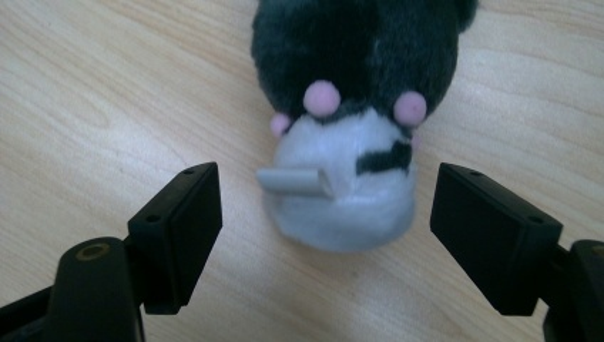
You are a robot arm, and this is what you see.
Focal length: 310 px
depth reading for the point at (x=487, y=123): 14cm.
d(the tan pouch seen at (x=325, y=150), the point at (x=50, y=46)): No tan pouch visible.
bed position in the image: Not found.
